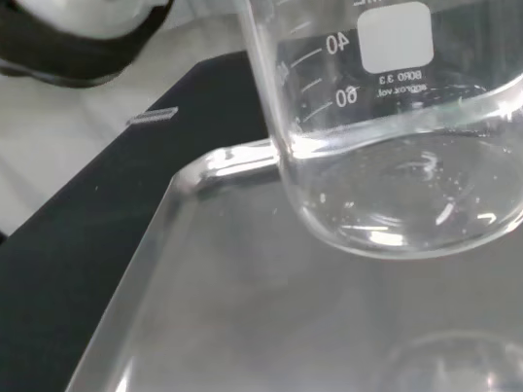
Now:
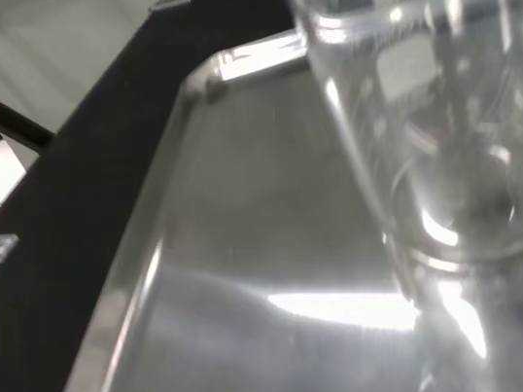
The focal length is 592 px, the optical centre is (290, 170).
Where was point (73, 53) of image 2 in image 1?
[37, 167]
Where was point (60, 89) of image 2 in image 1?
[17, 201]
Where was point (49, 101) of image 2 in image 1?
[2, 213]
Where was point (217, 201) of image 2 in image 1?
[189, 316]
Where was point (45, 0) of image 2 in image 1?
[17, 112]
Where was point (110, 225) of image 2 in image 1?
[61, 338]
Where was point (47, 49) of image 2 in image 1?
[10, 160]
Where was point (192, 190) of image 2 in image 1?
[162, 302]
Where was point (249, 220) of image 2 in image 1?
[226, 338]
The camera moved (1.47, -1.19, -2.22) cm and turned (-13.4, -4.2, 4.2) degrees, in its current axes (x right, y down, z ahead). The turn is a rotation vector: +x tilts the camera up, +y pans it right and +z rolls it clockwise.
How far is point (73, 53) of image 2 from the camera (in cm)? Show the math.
Same point in image 1: (37, 167)
Lens distortion: small
Without the rotation = (37, 167) rotated by (13.4, 4.2, -4.2) degrees = (77, 45)
Parallax in y = 45 - 53 = -8 px, too small to triangulate
Estimated depth ≈ 102.7 cm
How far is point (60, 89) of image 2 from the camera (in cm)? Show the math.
Same point in image 1: (17, 201)
Lens distortion: small
Without the rotation = (17, 201) rotated by (13.4, 4.2, -4.2) degrees = (63, 81)
Parallax in y = 81 - 89 = -8 px, too small to triangulate
Estimated depth ≈ 106.2 cm
